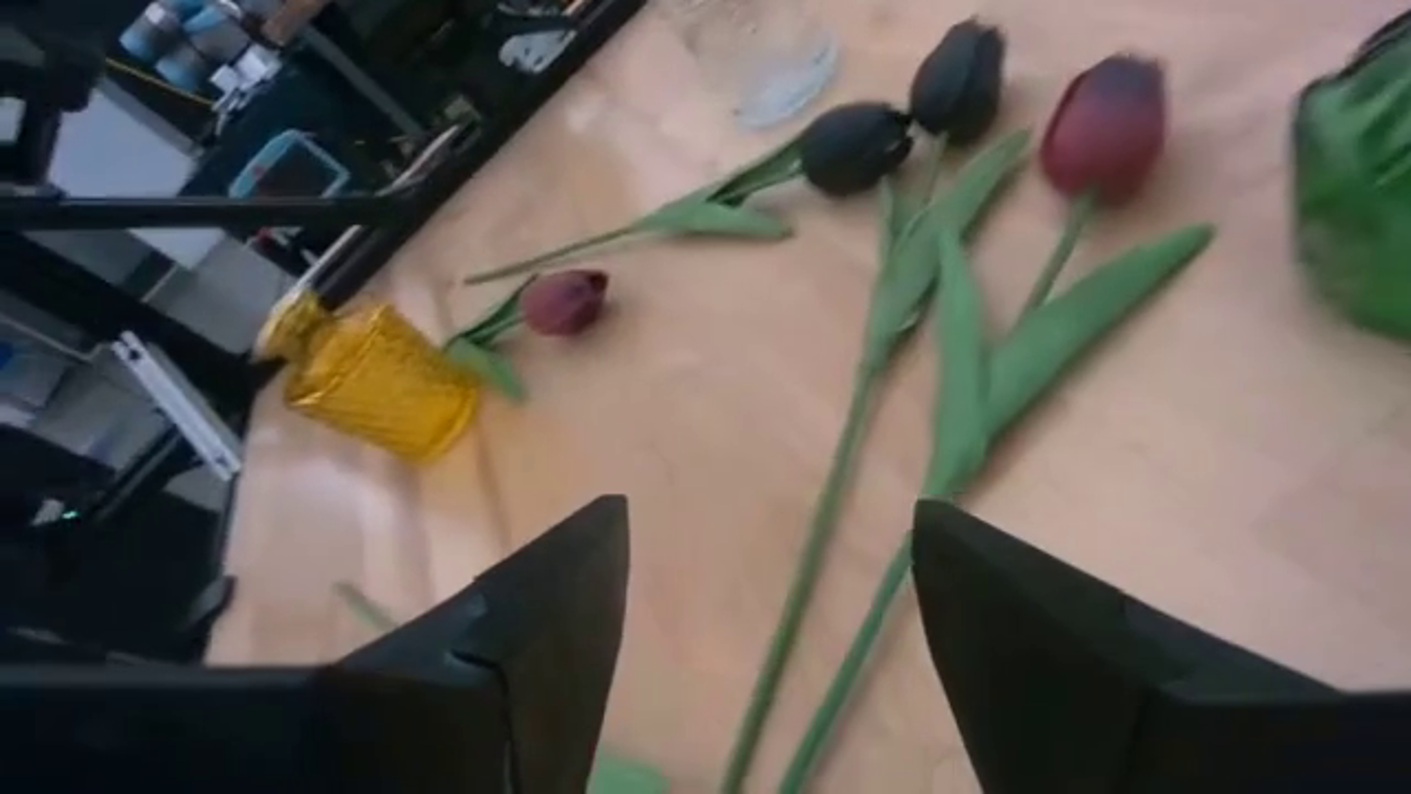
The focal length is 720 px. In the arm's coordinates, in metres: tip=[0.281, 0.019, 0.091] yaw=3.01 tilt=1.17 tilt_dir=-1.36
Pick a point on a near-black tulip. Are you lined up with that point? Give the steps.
Near-black tulip: pixel (957, 78)
Where the gripper would land if lowered vertically: (1007, 685)
Offset right in the picture ≈ 0.045 m, after correcting for the viewing angle (in raw pixels, the point is left of the landing spot)
Offset up in the picture ≈ 0.201 m
Picture right, in the arm's axes = (cos(yaw), sin(yaw)) = (cos(3.01), sin(3.01)) = (-0.991, 0.131)
Picture up, in the arm's axes = (-sin(yaw), cos(yaw)) = (-0.131, -0.991)
Move = offset right × picture right + offset up × picture up = 0.045 × (-0.991, 0.131) + 0.201 × (-0.131, -0.991) = (-0.071, -0.193) m
New position = tip + move = (0.281, 0.019) + (-0.071, -0.193) = (0.210, -0.174) m
Distance to move = √((-0.071)² + (-0.193)²) = 0.206 m
Lined up (within 0.02 m)? 0.206 ≥ 0.02, so no
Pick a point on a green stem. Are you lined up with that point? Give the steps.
Green stem: pixel (841, 473)
Where the gripper would land if lowered vertically: (1007, 685)
Offset right in the picture ≈ -0.034 m
Offset up in the picture ≈ 0.072 m
Picture right, in the arm's axes = (cos(yaw), sin(yaw)) = (cos(3.01), sin(3.01)) = (-0.991, 0.131)
Picture up, in the arm's axes = (-sin(yaw), cos(yaw)) = (-0.131, -0.991)
Move = offset right × picture right + offset up × picture up = -0.034 × (-0.991, 0.131) + 0.072 × (-0.131, -0.991) = (0.024, -0.076) m
New position = tip + move = (0.281, 0.019) + (0.024, -0.076) = (0.305, -0.057) m
Distance to move = √(0.024² + (-0.076)²) = 0.080 m
Lined up (within 0.02 m)? 0.080 ≥ 0.02, so no
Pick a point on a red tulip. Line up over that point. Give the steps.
Red tulip: pixel (1105, 135)
Where the gripper would land if lowered vertically: (1007, 685)
Offset right in the picture ≈ 0.075 m
Offset up in the picture ≈ 0.138 m
Picture right, in the arm's axes = (cos(yaw), sin(yaw)) = (cos(3.01), sin(3.01)) = (-0.991, 0.131)
Picture up, in the arm's axes = (-sin(yaw), cos(yaw)) = (-0.131, -0.991)
Move = offset right × picture right + offset up × picture up = 0.075 × (-0.991, 0.131) + 0.138 × (-0.131, -0.991) = (-0.092, -0.127) m
New position = tip + move = (0.281, 0.019) + (-0.092, -0.127) = (0.189, -0.108) m
Distance to move = √((-0.092)² + (-0.127)²) = 0.157 m
Lined up to begin with (within 0.02 m)? 0.157 ≥ 0.02, so no
